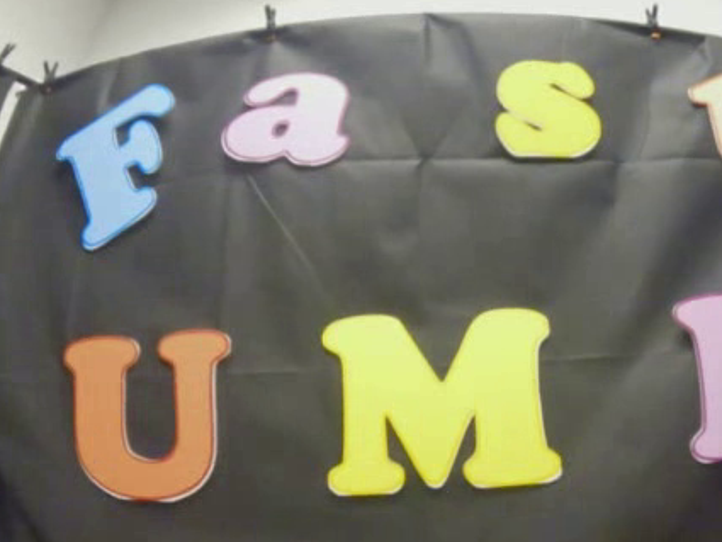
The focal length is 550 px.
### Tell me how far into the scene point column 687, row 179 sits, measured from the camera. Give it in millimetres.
roughly 833 mm

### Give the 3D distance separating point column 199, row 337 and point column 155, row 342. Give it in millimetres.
roughly 83 mm

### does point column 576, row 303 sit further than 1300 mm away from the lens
no

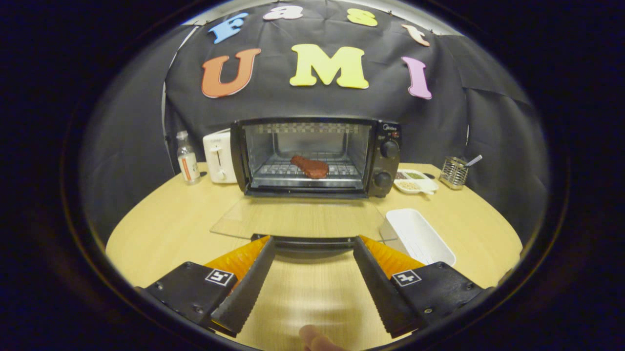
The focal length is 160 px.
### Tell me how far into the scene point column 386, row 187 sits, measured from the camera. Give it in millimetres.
roughly 315 mm

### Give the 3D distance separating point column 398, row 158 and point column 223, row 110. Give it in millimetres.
roughly 710 mm

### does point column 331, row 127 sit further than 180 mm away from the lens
yes

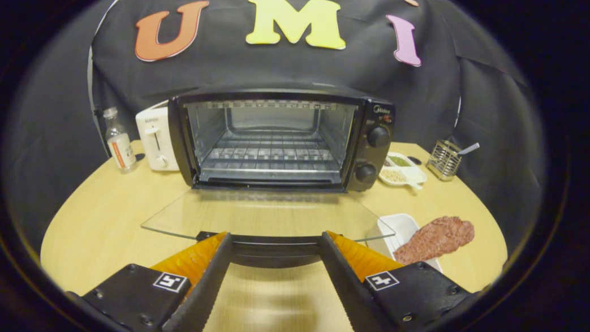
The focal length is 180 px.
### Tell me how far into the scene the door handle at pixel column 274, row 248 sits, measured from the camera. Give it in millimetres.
roughly 139 mm

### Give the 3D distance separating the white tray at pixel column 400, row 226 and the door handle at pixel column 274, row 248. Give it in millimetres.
roughly 206 mm

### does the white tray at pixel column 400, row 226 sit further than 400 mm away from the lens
no

